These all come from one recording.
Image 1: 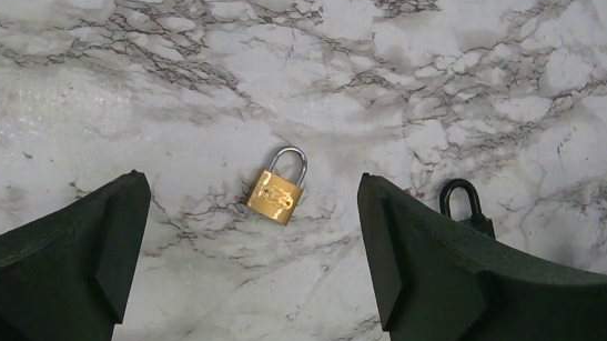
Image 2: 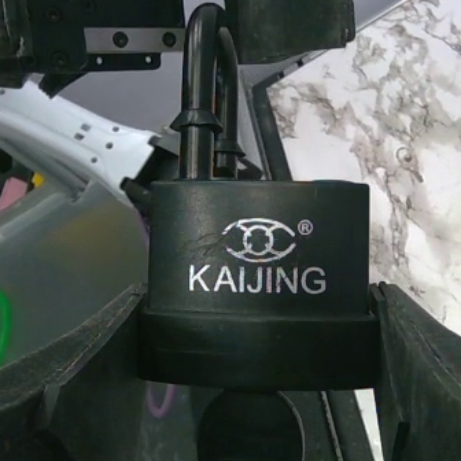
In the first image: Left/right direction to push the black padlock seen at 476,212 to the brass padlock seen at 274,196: left.
